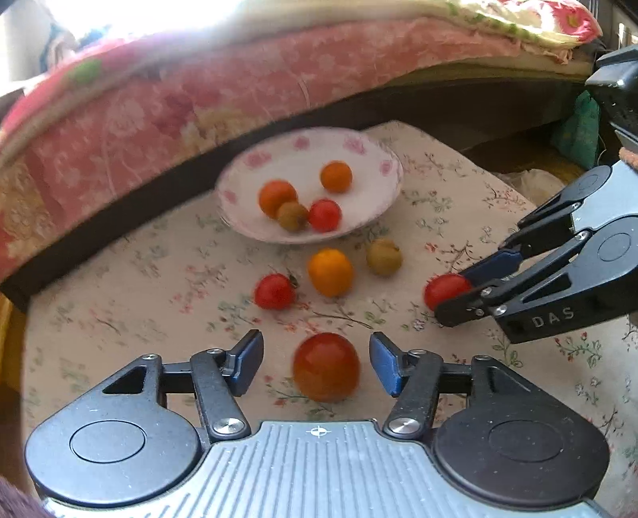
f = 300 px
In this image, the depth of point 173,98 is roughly 25 centimetres.
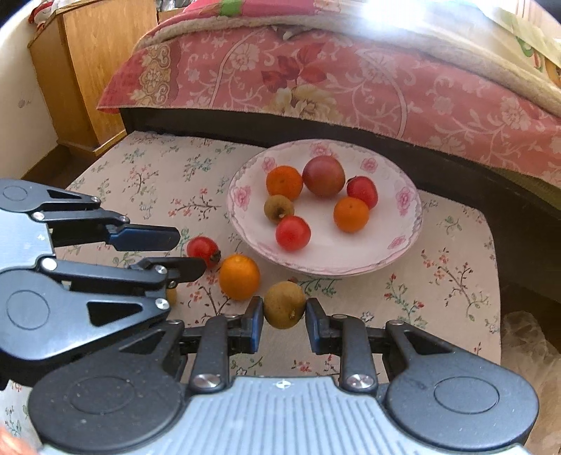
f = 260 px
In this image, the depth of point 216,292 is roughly 21 centimetres.
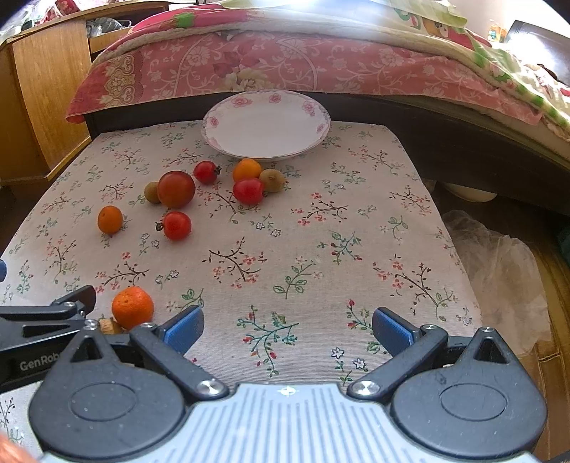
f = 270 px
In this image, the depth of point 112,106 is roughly 37 centimetres.
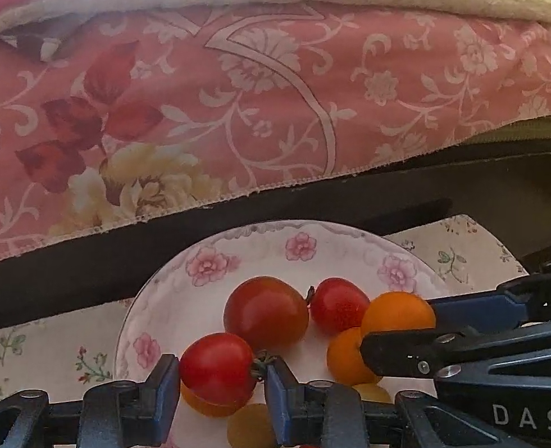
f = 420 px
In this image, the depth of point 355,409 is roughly 9 centimetres.
